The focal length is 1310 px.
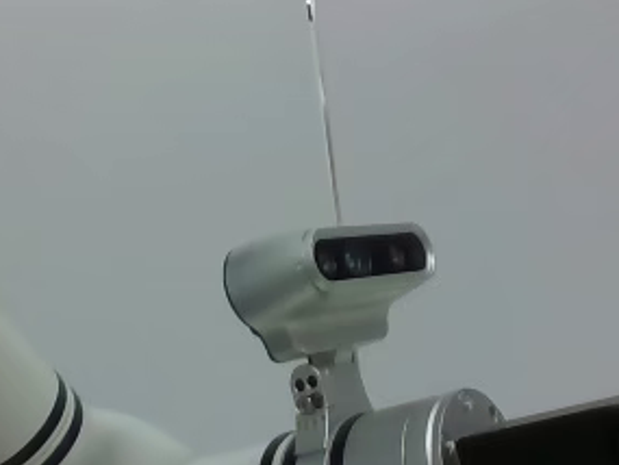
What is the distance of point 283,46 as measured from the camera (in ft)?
2.815

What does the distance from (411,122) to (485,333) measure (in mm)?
146

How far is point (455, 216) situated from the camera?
33.99 inches

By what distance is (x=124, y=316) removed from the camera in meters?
0.830

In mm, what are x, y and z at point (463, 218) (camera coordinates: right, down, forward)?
(101, -9, 864)

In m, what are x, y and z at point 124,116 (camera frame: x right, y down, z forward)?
(-0.118, -0.074, 0.841)

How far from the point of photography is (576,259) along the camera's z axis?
0.871 metres

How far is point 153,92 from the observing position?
33.27 inches

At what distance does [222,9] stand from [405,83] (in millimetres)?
128

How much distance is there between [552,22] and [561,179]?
103 mm

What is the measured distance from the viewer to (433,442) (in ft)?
1.661

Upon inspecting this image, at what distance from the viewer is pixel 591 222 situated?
0.874 m

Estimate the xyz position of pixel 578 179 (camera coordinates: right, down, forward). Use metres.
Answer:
(0.177, -0.035, 0.875)

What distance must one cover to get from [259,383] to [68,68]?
23.5 centimetres

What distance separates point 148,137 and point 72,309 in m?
0.120

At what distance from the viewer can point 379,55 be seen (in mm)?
865

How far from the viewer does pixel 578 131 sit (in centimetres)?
87.8
